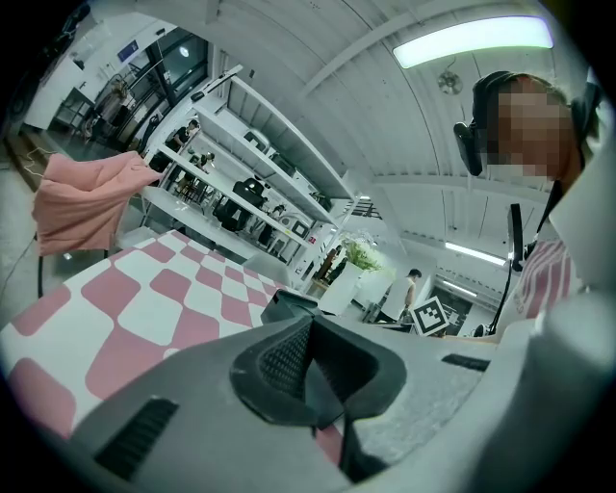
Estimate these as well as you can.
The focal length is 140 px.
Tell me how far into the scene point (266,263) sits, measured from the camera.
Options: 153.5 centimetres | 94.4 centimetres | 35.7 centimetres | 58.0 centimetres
94.4 centimetres
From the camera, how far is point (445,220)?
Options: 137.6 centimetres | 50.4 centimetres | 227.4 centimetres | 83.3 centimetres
227.4 centimetres
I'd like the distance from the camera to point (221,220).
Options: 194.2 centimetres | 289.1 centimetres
194.2 centimetres
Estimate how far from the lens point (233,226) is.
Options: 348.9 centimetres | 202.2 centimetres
202.2 centimetres
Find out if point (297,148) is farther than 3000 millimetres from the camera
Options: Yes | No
No
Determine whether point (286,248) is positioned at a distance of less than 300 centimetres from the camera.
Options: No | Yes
No
